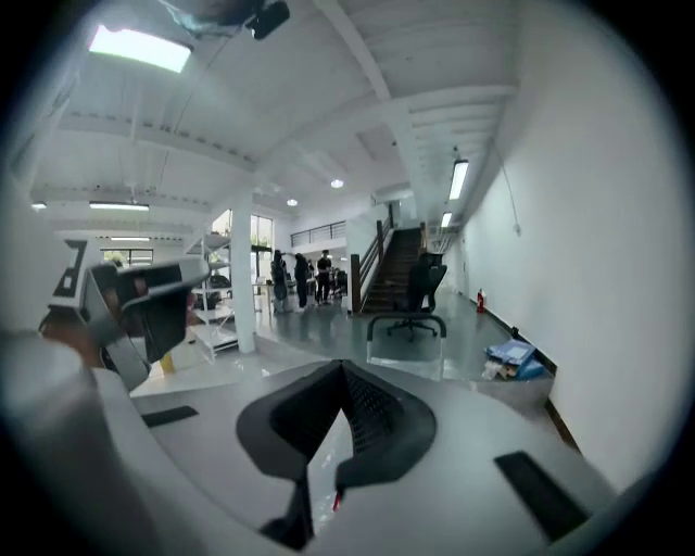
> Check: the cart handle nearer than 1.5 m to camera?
Yes.
